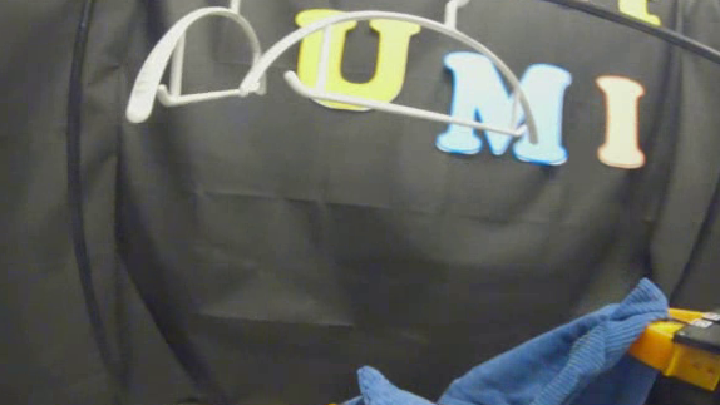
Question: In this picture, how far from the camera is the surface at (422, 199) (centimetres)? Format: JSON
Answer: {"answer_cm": 99.8}

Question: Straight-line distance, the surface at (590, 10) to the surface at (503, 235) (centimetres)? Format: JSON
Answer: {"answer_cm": 76.4}

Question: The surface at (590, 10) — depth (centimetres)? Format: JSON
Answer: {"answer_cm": 34.3}

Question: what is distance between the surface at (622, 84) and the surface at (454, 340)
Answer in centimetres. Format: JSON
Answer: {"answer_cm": 99.6}

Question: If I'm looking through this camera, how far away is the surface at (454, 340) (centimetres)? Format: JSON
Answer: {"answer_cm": 104.0}

